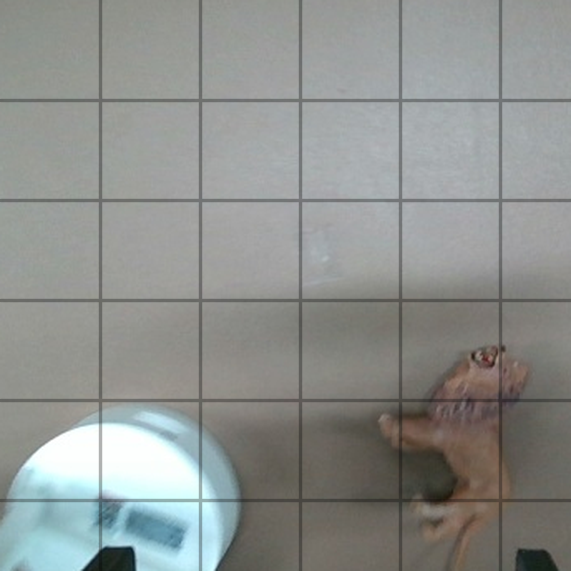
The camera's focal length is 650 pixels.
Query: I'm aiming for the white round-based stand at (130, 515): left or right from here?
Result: left
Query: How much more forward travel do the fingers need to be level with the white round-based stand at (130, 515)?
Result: 0.181 m
